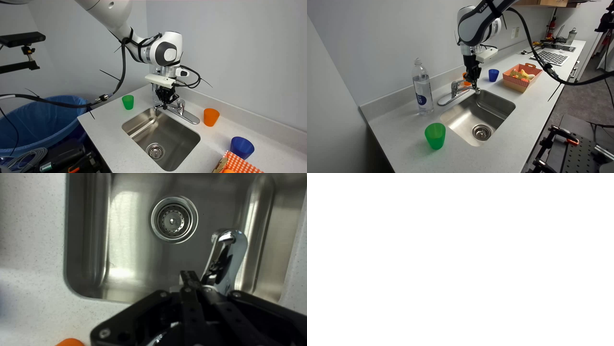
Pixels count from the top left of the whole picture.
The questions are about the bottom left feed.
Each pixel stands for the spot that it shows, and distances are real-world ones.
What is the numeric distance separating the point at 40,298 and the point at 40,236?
0.109 metres

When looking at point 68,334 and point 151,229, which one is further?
point 151,229

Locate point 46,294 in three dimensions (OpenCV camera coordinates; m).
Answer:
(-0.188, 0.061, 0.310)

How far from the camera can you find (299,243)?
0.929ft

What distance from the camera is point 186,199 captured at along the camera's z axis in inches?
16.71

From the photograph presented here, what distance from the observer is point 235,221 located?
42.2 centimetres

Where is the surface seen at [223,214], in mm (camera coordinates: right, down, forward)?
(166, -110, 423)

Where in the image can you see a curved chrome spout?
[236, 254]

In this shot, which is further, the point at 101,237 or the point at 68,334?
the point at 101,237

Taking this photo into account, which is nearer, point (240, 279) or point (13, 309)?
point (13, 309)

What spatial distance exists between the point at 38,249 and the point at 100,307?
5.70 inches

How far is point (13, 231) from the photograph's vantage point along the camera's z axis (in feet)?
0.961

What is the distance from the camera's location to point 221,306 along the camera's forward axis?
101mm

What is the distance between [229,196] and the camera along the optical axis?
1.355 feet

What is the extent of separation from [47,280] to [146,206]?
0.266 metres

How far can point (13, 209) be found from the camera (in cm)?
28.7

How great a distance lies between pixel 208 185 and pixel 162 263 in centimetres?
21.3

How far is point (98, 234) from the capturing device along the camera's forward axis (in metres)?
0.421
